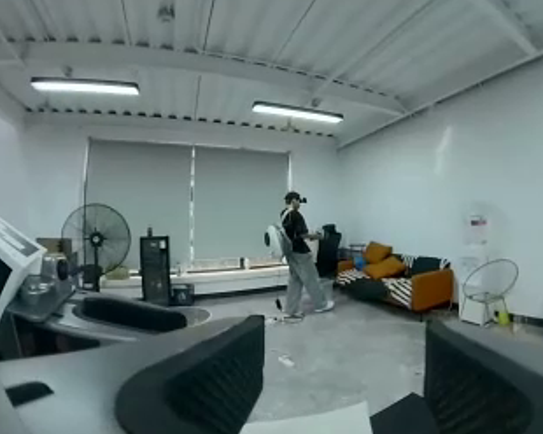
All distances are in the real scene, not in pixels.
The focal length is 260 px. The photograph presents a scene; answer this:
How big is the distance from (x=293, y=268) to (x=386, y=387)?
6.318 ft

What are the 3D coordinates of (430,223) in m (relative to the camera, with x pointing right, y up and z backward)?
(2.031, -0.106, -3.022)

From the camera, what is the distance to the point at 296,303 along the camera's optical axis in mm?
3335

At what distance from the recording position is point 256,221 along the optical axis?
478.4 cm

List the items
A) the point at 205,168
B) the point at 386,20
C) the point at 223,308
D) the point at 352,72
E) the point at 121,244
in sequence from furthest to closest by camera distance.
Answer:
the point at 205,168 → the point at 223,308 → the point at 121,244 → the point at 352,72 → the point at 386,20

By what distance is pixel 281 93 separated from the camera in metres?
3.277

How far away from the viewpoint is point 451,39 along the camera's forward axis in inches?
69.83

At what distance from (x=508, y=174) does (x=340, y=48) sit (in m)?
2.174

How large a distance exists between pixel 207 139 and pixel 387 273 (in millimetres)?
3561

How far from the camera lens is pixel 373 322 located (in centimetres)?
273.6

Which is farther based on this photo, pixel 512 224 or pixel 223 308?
pixel 223 308

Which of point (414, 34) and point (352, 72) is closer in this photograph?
point (414, 34)

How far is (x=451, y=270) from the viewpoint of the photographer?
2677 millimetres

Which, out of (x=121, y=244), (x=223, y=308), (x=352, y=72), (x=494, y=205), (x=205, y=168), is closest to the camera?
(x=494, y=205)

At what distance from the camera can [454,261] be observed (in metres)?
2.664

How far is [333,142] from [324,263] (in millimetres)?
2417

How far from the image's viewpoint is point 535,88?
159.4 centimetres

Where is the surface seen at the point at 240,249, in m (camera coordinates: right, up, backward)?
(-0.537, -0.561, -4.700)

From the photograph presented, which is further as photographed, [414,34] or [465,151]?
[465,151]

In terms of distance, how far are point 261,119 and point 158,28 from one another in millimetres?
2393

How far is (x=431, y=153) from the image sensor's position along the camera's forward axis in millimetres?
2946

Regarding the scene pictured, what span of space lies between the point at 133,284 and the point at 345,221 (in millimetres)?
3747

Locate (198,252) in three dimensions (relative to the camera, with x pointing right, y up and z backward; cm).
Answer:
(-121.7, -59.8, -451.5)
